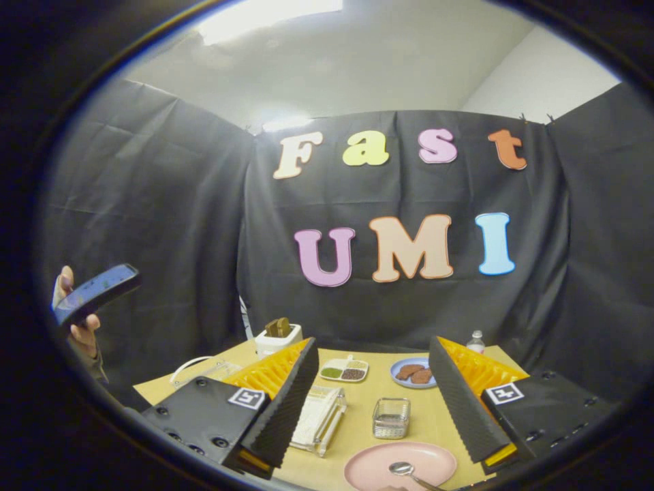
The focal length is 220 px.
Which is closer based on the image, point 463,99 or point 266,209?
point 266,209

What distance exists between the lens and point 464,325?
768 mm

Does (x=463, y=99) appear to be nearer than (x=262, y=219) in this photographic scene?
No

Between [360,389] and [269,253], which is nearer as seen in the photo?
[360,389]

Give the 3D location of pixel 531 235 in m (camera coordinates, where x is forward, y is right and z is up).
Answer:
(0.674, 0.879, 0.064)

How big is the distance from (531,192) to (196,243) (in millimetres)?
1638

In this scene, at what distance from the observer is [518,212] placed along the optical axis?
72.2 centimetres

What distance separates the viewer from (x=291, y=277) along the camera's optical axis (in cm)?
109.3

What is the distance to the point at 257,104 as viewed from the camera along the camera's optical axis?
1.548 m

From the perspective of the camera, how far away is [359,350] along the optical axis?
0.946m

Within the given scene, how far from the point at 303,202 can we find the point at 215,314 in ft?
2.612

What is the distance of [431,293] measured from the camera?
848mm

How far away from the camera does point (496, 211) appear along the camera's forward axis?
30.17 inches

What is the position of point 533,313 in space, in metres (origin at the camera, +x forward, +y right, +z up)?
(0.631, 0.907, -0.352)

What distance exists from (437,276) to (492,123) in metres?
1.024

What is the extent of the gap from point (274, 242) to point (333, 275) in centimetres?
37.3

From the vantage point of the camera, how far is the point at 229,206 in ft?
3.822

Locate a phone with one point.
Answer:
[95,293]
